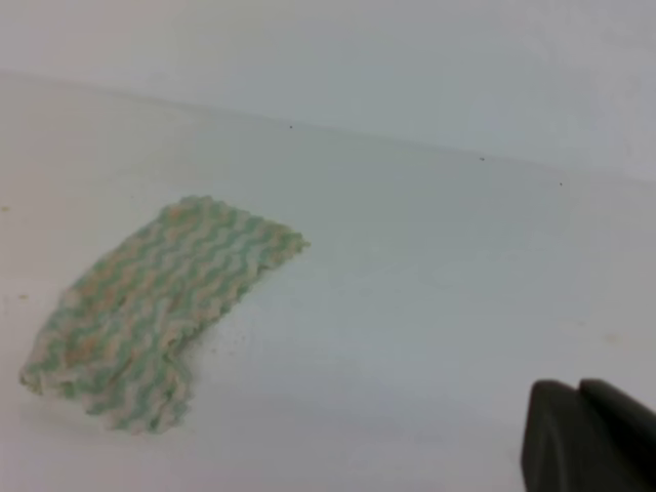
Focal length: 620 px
Q1. What's the camera's distance to the spot at pixel (460, 96), in mm?
A1. 578

Q2. how far apart the spot at pixel (88, 238) and the spot at pixel (426, 183)
(in mm)
A2. 292

Q3. Out of the spot at pixel (426, 183) and the spot at pixel (23, 331), which one is the farther away?
A3. spot at pixel (426, 183)

Q4. How far is the spot at pixel (88, 238) from me, looking through this camera, in mm?
A4. 417

